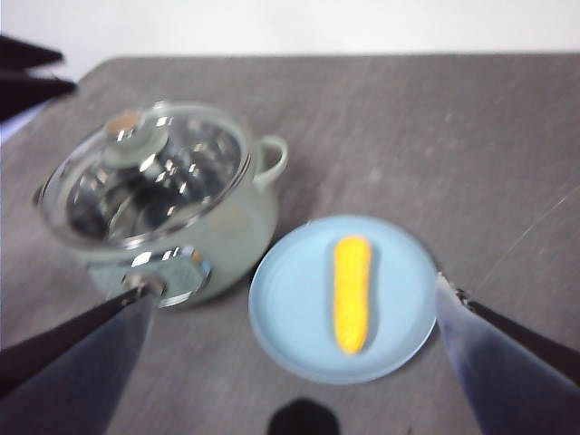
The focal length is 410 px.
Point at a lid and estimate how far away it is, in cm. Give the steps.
Pixel: (151, 151)
Edge pixels: (62, 236), (227, 115)
Size in pixels = √((227 − 62)² + (236 − 115)²) = 205 px
Actual size ≈ 22.3 cm
Depth = focal length × actual size / size in pixels = 410 × 22.3 / 205 = 44.6 cm
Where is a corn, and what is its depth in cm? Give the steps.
Pixel: (353, 248)
Edge pixels: (351, 353), (353, 236)
Size in pixels = √((353 − 351)² + (353 − 236)²) = 117 px
Actual size ≈ 12.8 cm
Depth = focal length × actual size / size in pixels = 410 × 12.8 / 117 = 44.9 cm
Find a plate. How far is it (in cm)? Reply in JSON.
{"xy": [293, 285], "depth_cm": 46.7}
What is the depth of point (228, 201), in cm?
40.4
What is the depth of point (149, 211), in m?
0.55
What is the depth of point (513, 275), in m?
0.43
